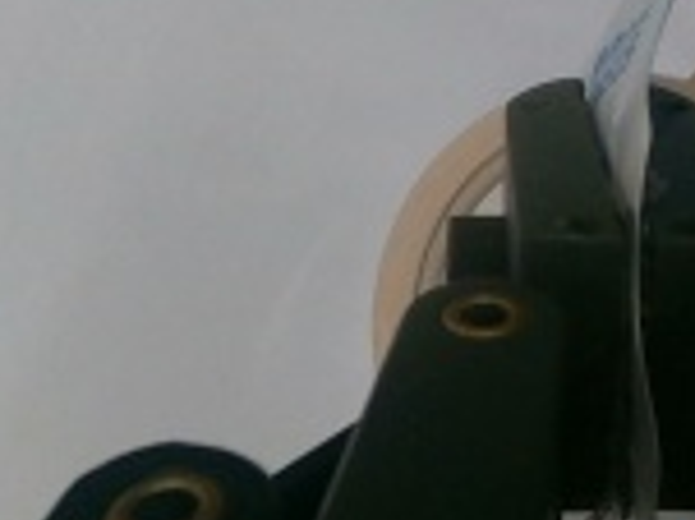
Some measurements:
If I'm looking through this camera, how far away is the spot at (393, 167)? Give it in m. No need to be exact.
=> The camera is 0.25m from the spot at (393, 167).
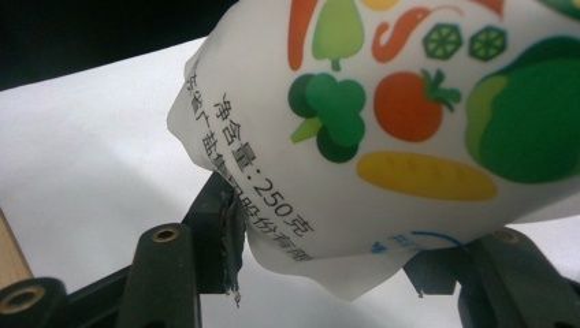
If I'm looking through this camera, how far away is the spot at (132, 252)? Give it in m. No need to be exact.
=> The camera is 0.16m from the spot at (132, 252).
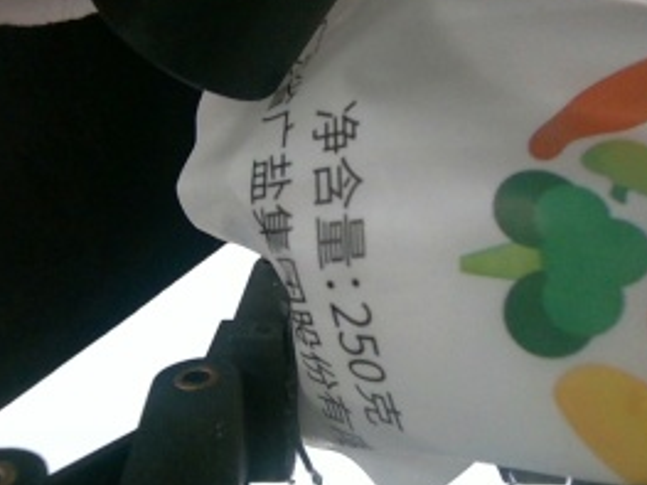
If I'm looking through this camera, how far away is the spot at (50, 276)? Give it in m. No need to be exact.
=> The camera is 1.00m from the spot at (50, 276).
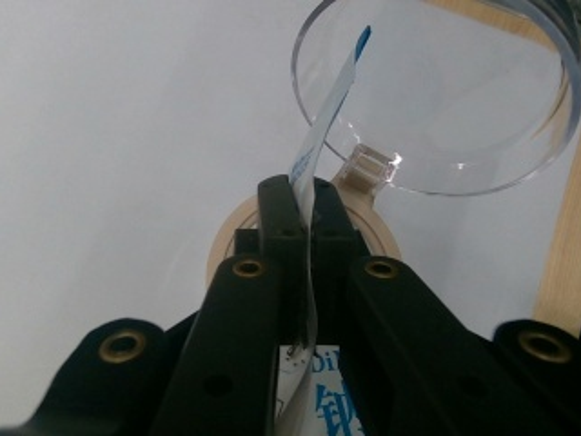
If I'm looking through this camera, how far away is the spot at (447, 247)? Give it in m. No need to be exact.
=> The camera is 0.26m from the spot at (447, 247).
